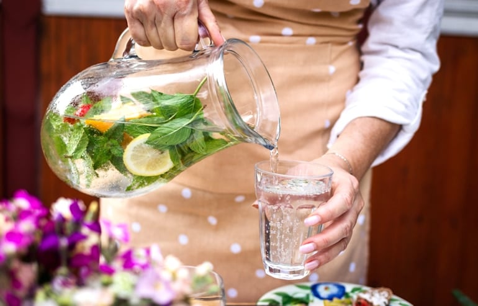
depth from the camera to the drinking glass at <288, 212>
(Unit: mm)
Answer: roughly 961 mm
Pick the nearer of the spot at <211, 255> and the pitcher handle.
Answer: the pitcher handle
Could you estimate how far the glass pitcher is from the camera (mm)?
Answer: roughly 899 mm
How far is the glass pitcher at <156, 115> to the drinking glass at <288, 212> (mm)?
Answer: roughly 179 mm
